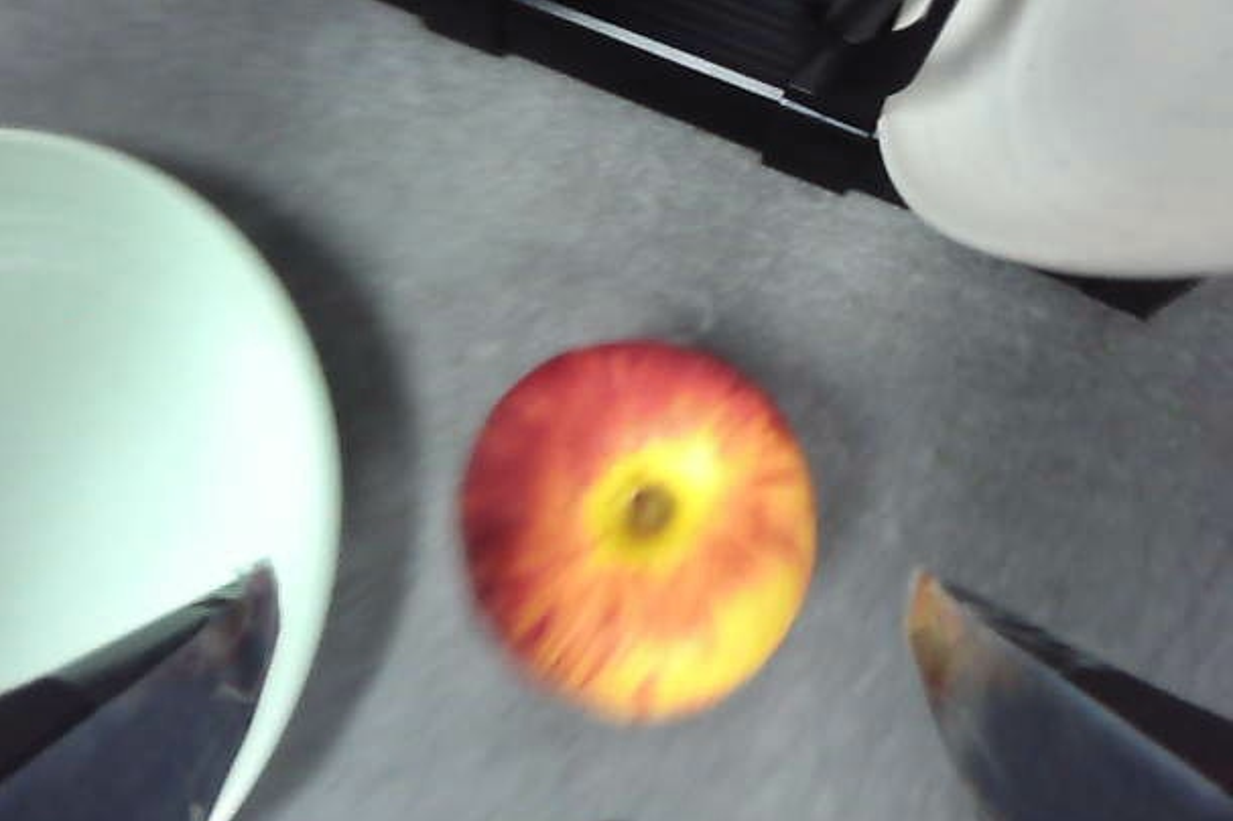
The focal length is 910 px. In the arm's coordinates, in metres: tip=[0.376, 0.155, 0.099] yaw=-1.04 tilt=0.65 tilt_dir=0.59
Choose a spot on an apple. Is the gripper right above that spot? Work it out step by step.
Apple: at (638, 531)
Where the gripper would land: (602, 606)
Gap right in the image: about 0.007 m
Gap up in the image: about 0.013 m
Image right, in the arm's axes = (cos(yaw), sin(yaw)) = (cos(-1.04), sin(-1.04)) = (0.506, -0.862)
Image up, in the arm's axes = (-sin(yaw), cos(yaw)) = (0.862, 0.506)
Move = gap right * image right + gap up * image up = 0.007 * (0.506, -0.862) + 0.013 * (0.862, 0.506) = (0.015, 0.001) m
New position = tip + move = (0.376, 0.155) + (0.015, 0.001) = (0.391, 0.156) m
Distance to move = sqrt(0.015^2 + 0.001^2) = 0.015 m
Lined up (within 0.02 m)? 0.015 < 0.02, so yes
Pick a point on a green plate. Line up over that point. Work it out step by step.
Green plate: at (98, 460)
Where the gripper would land: (602, 606)
Gap right in the image: about -0.130 m
Gap up in the image: about 0.040 m
Image right, in the arm's axes = (cos(yaw), sin(yaw)) = (cos(-1.04), sin(-1.04)) = (0.506, -0.862)
Image up, in the arm's axes = (-sin(yaw), cos(yaw)) = (0.862, 0.506)
Move = gap right * image right + gap up * image up = -0.130 * (0.506, -0.862) + 0.040 * (0.862, 0.506) = (-0.031, 0.132) m
New position = tip + move = (0.376, 0.155) + (-0.031, 0.132) = (0.345, 0.287) m
Distance to move = sqrt((-0.031)^2 + 0.132^2) = 0.136 m
Lined up to begin with (within 0.02 m)? 0.136 >= 0.02, so no
